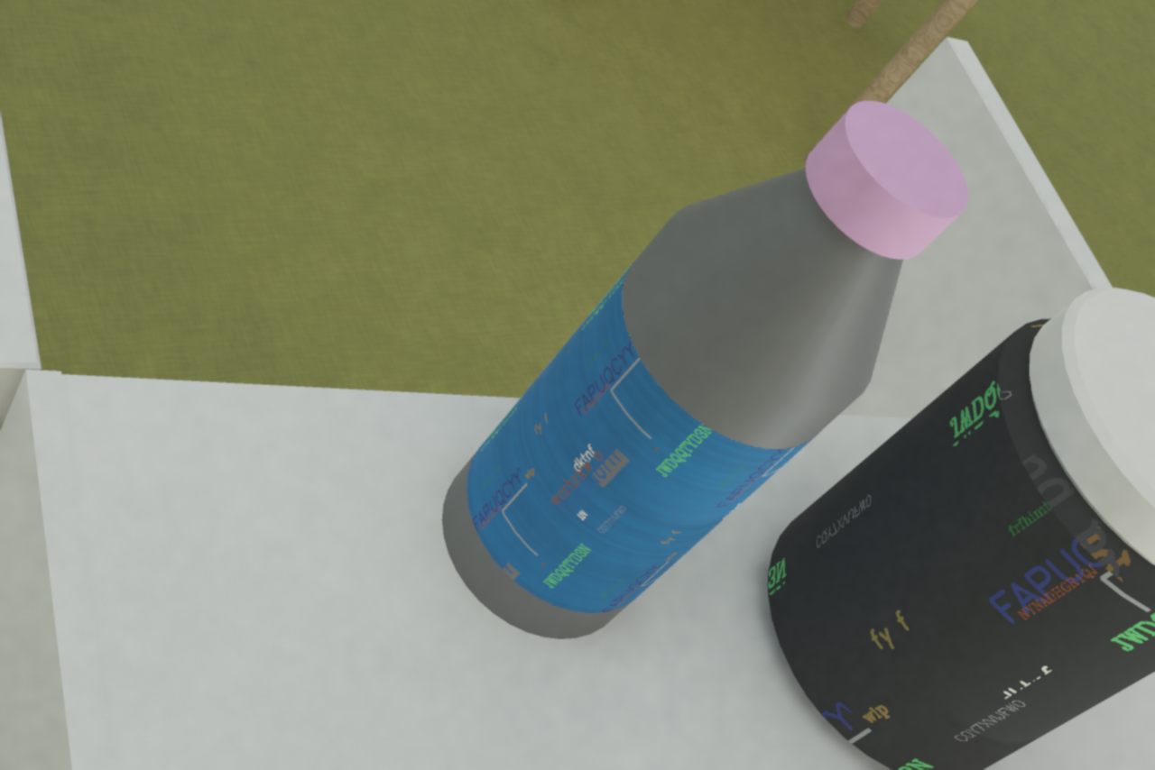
1. Not the pixel distance, the real one: how far is the bottle at column 697, row 377 from the spot at column 817, row 649, in cm? Roughly is fine. Number only.
12
2. How far away does the bottle at column 697, row 377 sit from the point where this was shot, in cm? Roughly is fine. Number only.
31
3. At what distance from the camera does the spot at column 861, row 233 appear, in cm? Roughly is fine. Number only.
29
4. Camera-to-spot at column 1105, row 51 range, in cm? Roughly is fine. Number only.
249
